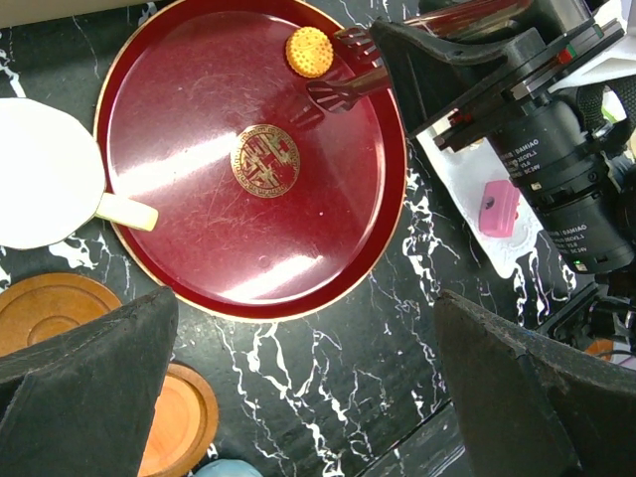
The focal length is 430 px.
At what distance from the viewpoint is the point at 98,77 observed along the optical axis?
1.142 ft

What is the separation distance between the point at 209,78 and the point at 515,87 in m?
0.272

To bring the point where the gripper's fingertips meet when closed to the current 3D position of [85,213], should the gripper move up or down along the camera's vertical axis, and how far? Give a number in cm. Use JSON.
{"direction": "up", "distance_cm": 3.4}

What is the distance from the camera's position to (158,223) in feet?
1.215

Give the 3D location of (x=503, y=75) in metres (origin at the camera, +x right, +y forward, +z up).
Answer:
(0.090, 0.209, 0.079)

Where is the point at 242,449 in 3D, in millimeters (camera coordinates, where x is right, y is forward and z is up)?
(-73, 415, -207)

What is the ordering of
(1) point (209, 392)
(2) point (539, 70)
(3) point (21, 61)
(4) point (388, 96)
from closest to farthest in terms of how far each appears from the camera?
1. (2) point (539, 70)
2. (3) point (21, 61)
3. (1) point (209, 392)
4. (4) point (388, 96)

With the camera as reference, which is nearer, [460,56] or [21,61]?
[460,56]

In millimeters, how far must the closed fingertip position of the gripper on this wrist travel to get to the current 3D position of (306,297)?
287

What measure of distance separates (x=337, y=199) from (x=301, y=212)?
4.4cm

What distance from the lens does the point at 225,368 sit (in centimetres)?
40.5

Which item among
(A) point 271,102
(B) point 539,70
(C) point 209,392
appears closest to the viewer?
(B) point 539,70

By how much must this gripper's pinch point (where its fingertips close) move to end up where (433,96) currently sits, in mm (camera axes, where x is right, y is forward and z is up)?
(77, 118, 107)

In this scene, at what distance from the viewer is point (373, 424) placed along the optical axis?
0.487m

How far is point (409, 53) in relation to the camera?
26.8 centimetres

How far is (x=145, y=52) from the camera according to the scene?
36.0 centimetres

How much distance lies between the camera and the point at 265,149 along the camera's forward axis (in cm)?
41.4

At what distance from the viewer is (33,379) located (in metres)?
0.071

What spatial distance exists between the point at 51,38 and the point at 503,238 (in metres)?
0.521

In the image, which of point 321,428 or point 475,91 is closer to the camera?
point 475,91

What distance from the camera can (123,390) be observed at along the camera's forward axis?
0.347ft

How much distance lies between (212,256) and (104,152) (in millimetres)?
125

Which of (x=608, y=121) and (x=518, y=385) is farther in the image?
(x=608, y=121)

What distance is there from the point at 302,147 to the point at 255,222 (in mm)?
90

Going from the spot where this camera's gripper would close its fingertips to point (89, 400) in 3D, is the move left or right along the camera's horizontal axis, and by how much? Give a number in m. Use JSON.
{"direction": "left", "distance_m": 0.043}

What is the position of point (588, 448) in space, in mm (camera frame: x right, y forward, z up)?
(43, 67, -33)

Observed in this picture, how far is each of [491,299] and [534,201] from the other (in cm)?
33.9
